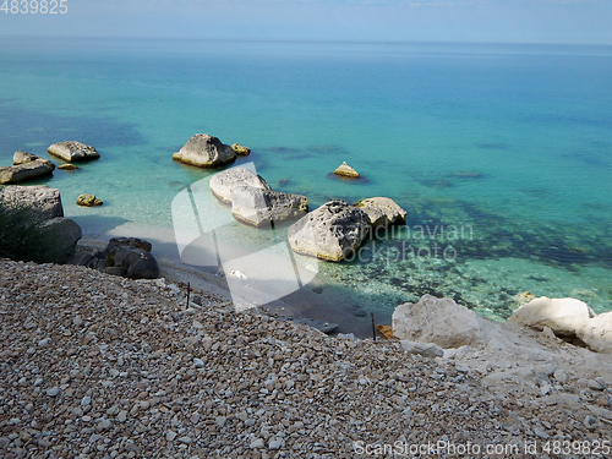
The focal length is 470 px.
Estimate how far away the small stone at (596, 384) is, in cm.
653.1
